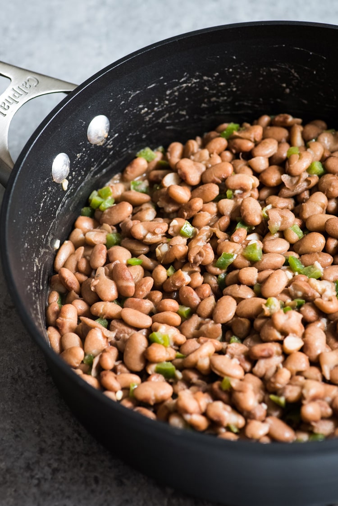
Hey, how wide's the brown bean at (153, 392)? 8 mm.
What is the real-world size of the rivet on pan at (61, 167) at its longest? 13 mm.
